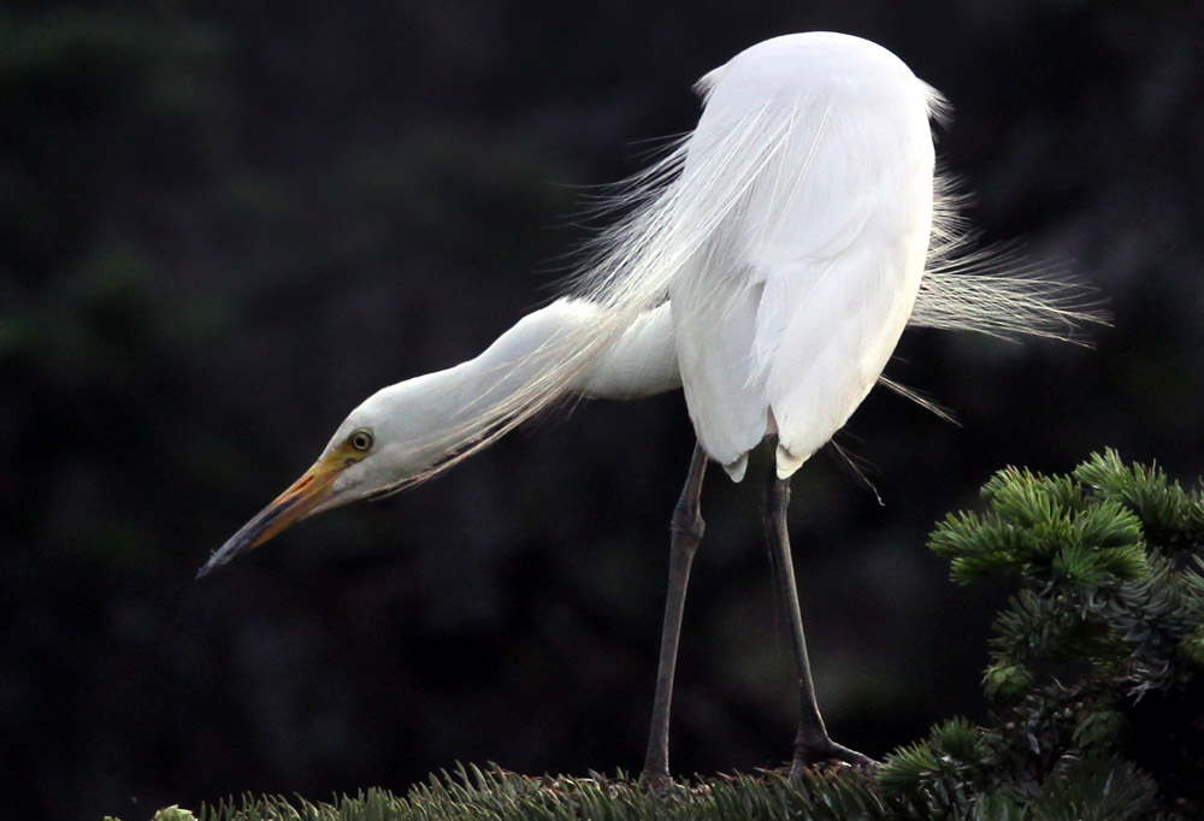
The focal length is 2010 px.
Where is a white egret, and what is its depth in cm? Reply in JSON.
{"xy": [724, 309], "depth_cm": 77.6}
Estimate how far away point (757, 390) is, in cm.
73.1
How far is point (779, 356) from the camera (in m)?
0.731
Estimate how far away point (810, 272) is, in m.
0.762
